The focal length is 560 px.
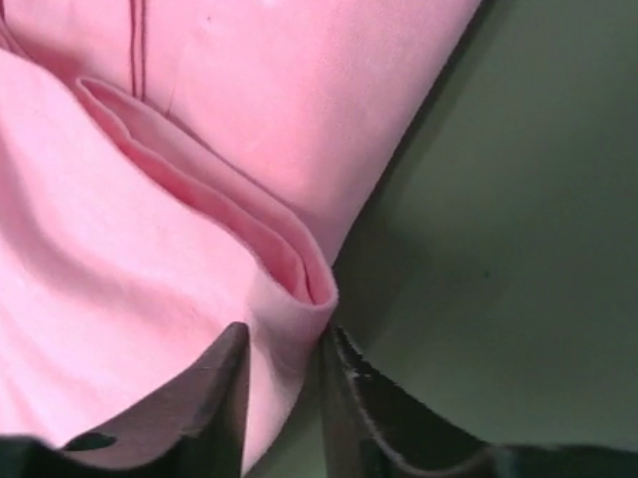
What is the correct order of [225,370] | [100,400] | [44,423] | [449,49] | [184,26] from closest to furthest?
[225,370] < [449,49] < [184,26] < [100,400] < [44,423]

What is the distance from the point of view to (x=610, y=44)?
0.129 meters

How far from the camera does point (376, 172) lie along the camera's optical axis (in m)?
0.153

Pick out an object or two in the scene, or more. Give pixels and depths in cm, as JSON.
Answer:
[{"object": "pink shirt", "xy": [57, 241], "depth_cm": 18.6}]

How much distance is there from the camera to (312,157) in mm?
148

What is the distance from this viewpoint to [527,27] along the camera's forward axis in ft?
0.445

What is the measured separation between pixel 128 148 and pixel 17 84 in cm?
5.3

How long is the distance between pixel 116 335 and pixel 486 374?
114 millimetres

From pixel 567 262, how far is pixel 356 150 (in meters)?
0.060

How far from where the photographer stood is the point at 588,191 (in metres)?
0.136

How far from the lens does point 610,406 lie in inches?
5.57

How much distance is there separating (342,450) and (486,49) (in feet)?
0.336

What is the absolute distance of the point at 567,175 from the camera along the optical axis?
5.40 inches

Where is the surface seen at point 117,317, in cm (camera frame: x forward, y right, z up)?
(17.4, -6.4, -2.5)

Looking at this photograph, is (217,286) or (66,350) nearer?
(217,286)

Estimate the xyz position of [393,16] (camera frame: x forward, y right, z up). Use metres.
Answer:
(0.135, 0.018, 0.053)

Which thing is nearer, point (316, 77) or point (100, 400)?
point (316, 77)

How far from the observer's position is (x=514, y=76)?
0.456 feet
